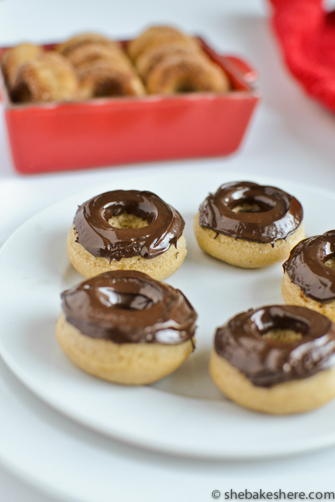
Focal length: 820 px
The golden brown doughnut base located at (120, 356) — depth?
Around 293mm.

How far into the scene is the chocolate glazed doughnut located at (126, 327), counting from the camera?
Around 294mm.

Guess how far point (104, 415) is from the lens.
Around 283mm.

